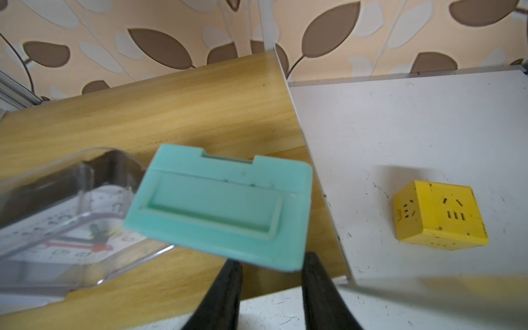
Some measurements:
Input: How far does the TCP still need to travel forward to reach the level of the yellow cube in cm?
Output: In the gripper's forward direction, the gap from the tips to the yellow cube measures 9.1 cm.
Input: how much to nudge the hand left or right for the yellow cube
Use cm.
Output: Centering the tool tip on the yellow cube calls for a sideways translation of 18.3 cm right.
